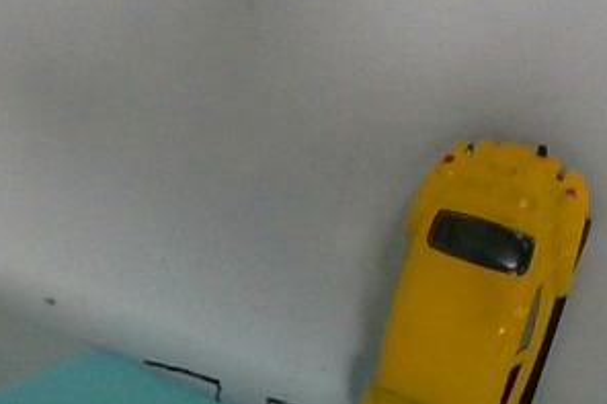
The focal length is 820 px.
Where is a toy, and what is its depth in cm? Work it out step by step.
Position in the image: (497, 220)
Endpoints: (397, 288), (551, 337)
Size in the image = sqrt((551 - 397)^2 + (337 - 288)^2) = 162 px
True size: about 4.5 cm
Distance = focal length * true size / size in the image = 820 * 4.5 / 162 = 22.8 cm
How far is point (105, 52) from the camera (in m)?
0.290
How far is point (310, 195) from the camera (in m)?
0.266
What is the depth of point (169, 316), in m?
0.307
